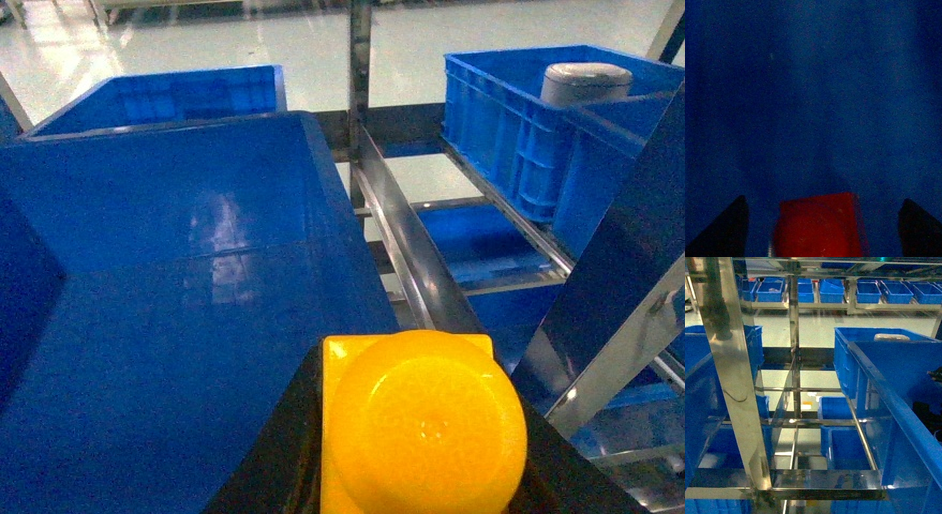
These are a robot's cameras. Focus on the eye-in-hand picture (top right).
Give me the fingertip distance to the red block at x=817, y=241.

1.6 centimetres

